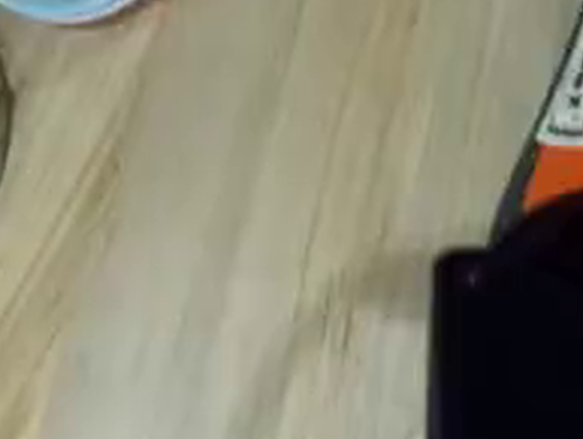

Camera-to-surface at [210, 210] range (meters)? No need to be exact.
0.32 m from the camera.
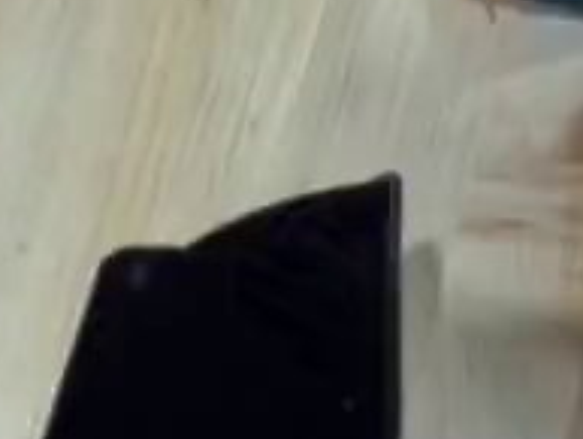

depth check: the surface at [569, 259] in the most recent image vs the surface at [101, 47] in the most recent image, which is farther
The surface at [101, 47] in the most recent image sits farther back.
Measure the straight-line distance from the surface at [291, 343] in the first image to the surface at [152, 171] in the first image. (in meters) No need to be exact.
Close to 0.07 m.
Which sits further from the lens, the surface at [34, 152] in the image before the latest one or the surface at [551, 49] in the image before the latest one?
Probably the surface at [34, 152] in the image before the latest one.
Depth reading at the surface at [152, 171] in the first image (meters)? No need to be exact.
The surface at [152, 171] in the first image sits about 0.33 m away.
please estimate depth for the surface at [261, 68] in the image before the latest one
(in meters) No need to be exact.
I'd say 0.32 m.
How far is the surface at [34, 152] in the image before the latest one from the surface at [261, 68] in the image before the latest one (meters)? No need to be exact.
It comes to 0.08 m.
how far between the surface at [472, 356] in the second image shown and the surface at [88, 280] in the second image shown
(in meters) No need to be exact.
Just about 0.12 m.
